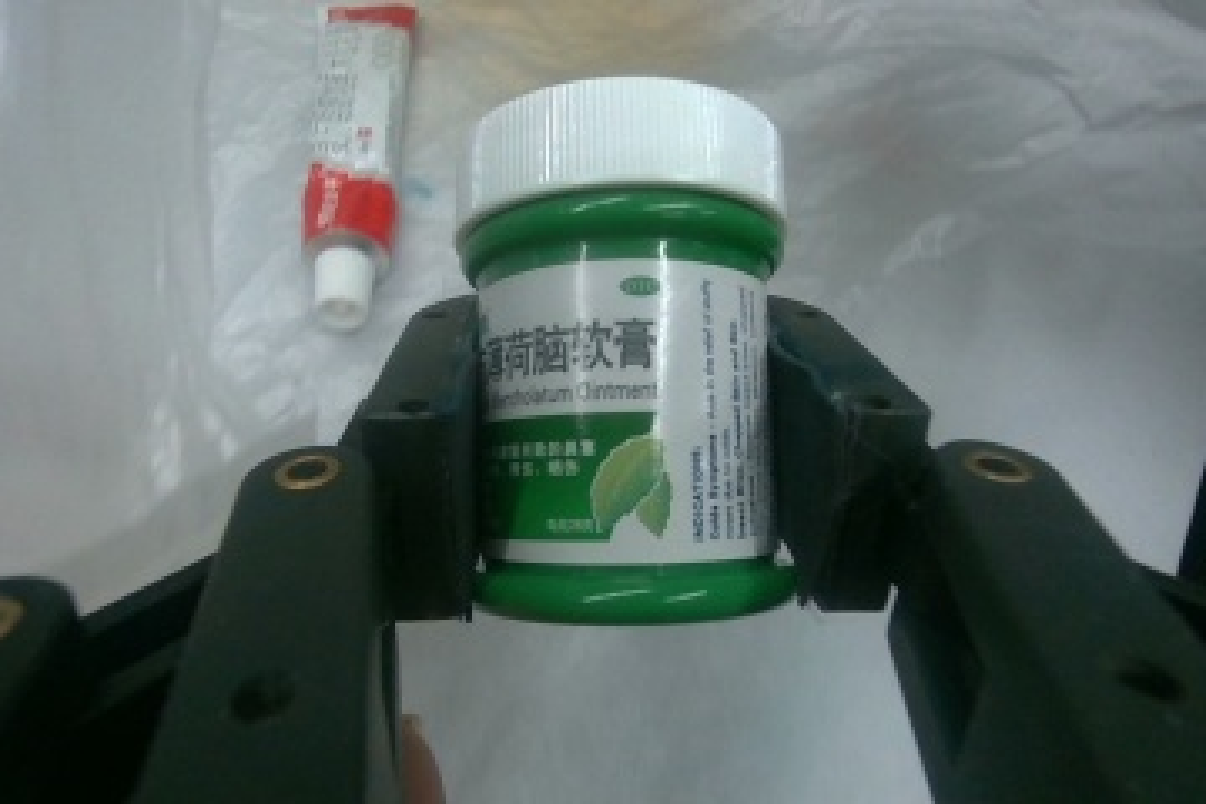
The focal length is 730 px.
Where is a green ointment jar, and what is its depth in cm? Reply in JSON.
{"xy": [621, 169], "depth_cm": 8.6}
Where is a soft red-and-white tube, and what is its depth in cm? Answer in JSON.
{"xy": [353, 155], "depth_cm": 20.6}
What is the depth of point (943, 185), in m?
0.233
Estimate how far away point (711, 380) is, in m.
0.089
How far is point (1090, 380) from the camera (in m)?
0.205
